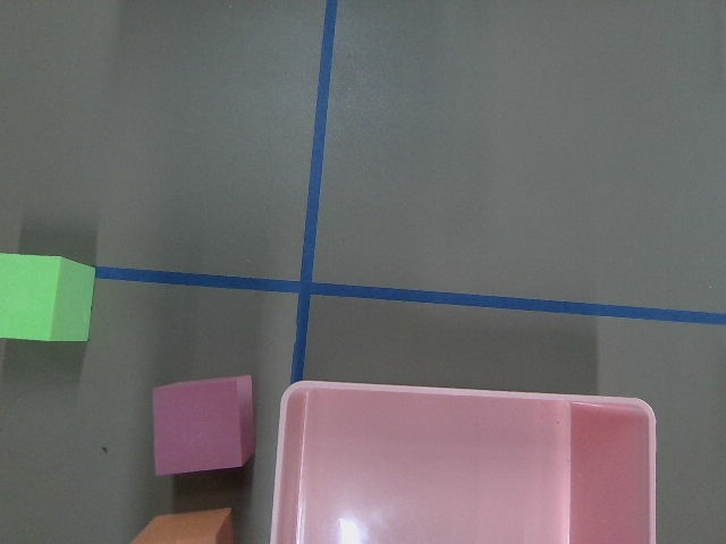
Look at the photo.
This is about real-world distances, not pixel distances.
A straight line from pixel x=660, y=142 to pixel x=388, y=239 would be 0.264 metres long.
The range from the camera to pixel x=178, y=105 is 0.453 metres.
Seen from the camera, pixel x=132, y=482 lies at a depth of 0.416 metres.
Pixel x=57, y=115 and pixel x=178, y=105 are 0.103 metres apart.
The scene depth at pixel x=72, y=166 is 0.442 metres.
